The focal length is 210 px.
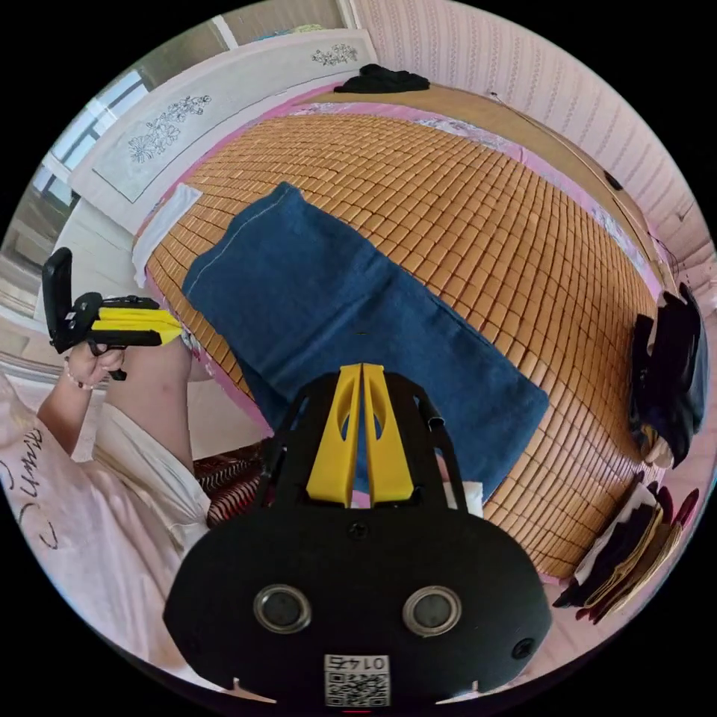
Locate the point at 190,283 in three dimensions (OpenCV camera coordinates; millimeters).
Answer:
(-317, -157, 299)

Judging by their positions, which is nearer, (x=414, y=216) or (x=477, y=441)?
(x=477, y=441)

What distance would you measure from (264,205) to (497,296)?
0.426 meters

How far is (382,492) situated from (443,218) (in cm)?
39.3

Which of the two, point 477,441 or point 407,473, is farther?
point 477,441

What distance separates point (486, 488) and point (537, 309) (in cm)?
26.7

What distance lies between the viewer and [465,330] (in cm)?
24.4

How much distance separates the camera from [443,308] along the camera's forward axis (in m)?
0.252

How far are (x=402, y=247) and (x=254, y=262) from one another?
0.760 feet

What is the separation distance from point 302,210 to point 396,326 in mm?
258

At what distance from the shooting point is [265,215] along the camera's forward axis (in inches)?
11.43

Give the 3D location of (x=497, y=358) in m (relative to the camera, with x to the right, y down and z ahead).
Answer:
(0.173, -0.010, 0.231)

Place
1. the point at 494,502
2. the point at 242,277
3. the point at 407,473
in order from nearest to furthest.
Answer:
1. the point at 407,473
2. the point at 494,502
3. the point at 242,277

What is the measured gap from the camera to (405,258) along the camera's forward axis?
280mm

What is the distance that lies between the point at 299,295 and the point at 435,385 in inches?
8.29

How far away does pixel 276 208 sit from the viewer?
0.289 meters

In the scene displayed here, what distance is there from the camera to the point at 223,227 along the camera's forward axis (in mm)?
337

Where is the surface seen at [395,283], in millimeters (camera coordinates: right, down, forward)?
(46, -109, 258)

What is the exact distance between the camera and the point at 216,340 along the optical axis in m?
0.303

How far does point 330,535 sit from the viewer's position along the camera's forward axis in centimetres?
4.3

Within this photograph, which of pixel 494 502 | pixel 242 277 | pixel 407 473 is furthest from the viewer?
pixel 242 277

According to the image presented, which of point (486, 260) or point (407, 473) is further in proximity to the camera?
point (486, 260)

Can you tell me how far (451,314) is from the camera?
0.817ft
